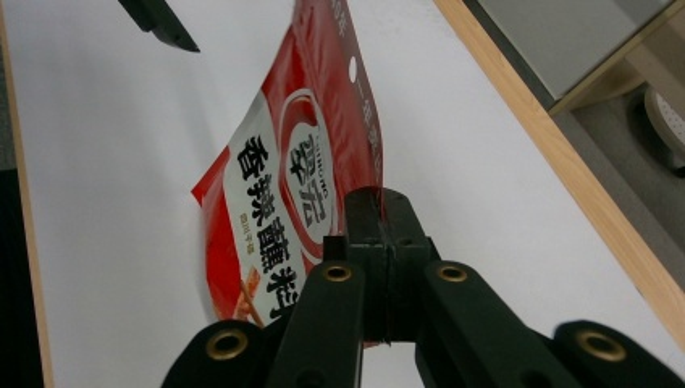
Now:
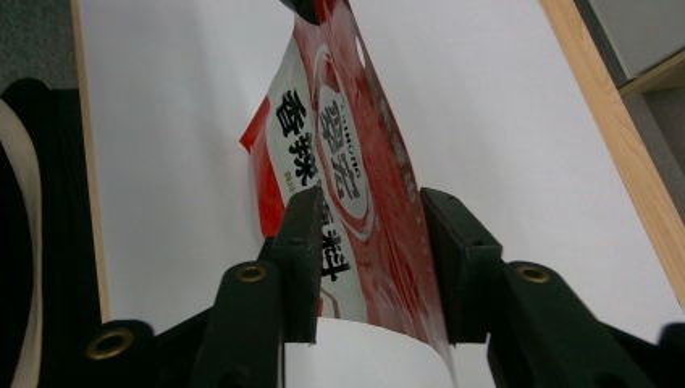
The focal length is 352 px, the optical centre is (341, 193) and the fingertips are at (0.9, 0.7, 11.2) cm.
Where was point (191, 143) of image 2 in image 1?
[139, 200]
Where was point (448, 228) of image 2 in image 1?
[384, 229]
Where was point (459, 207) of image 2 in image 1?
[404, 207]
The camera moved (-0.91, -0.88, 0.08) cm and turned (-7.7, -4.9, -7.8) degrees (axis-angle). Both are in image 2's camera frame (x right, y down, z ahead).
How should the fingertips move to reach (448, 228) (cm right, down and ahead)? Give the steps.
Match in image 1: (384, 229)
Lens distortion: small
With the camera's turn undone = (384, 229) rotated by (7.7, 4.9, 7.8) degrees = (412, 189)
Shift in y = 189 - 228 = -39 px
Pixels from centre = 189 - 193 = -4 px
Depth = (focal length · move down - pixels from centre · move ahead) / shift = (352 · (-0.88) - (-4) · 0.08) / (-39) = (-309.76 - (-0.32)) / (-39) = -309.44 / (-39) = 7.9 cm
Right of the camera = (x - centre x) · depth / focal length = (448 - 341) · 7.9 / 352 = 2.4 cm
Down from the camera = (y - centre y) · depth / focal length = (228 - 193) · 7.9 / 352 = 0.8 cm
From the fingertips = (right, down, depth) - fingertips = (2.4, 0.8, 7.9) - (0.9, 0.7, 11.2) = (1.5, 0.1, -3.3) cm
Would closing now pinch that exact spot? maybe
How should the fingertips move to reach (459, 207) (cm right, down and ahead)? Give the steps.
Match in image 1: (404, 207)
Lens distortion: small
With the camera's turn undone = (404, 207) rotated by (7.7, 4.9, 7.8) degrees = (436, 170)
Shift in y = 170 - 207 = -37 px
Pixels from centre = 170 - 193 = -23 px
Depth = (focal length · move down - pixels from centre · move ahead) / shift = (352 · (-0.88) - (-23) · 0.08) / (-37) = (-309.76 - (-1.84)) / (-37) = -307.92 / (-37) = 8.3 cm
Right of the camera = (x - centre x) · depth / focal length = (459 - 341) · 8.3 / 352 = 2.8 cm
Down from the camera = (y - centre y) · depth / focal length = (207 - 193) · 8.3 / 352 = 0.3 cm
From the fingertips = (right, down, depth) - fingertips = (2.8, 0.3, 8.3) - (0.9, 0.7, 11.2) = (1.9, -0.4, -2.9) cm
Would closing now pinch that exact spot? maybe
